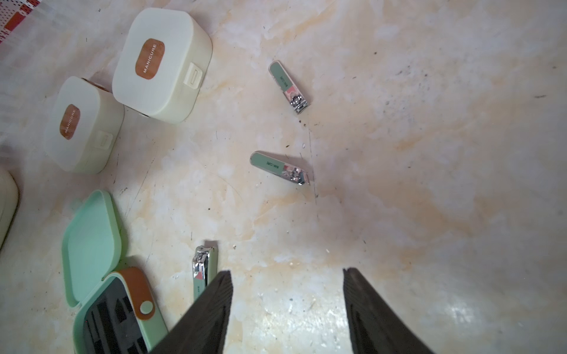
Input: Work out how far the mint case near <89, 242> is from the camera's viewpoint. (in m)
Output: It's about 0.259 m away.
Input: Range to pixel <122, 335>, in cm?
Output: Roughly 20.6 cm from the viewpoint.
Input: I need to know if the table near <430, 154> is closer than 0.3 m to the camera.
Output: Yep.
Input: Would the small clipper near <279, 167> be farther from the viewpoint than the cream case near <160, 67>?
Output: Nope.
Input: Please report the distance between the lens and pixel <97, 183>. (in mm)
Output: About 277 mm.
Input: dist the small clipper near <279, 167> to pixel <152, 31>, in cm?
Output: I get 21.6 cm.
